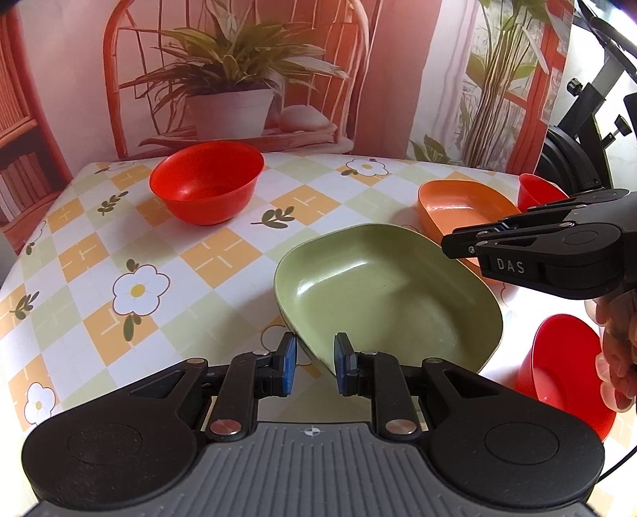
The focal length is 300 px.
viewer distance to the point at (552, 166): 60 centimeters
farther item, the point at (307, 127) vs the point at (82, 216): the point at (307, 127)
the point at (113, 223) camera depth: 29 centimeters
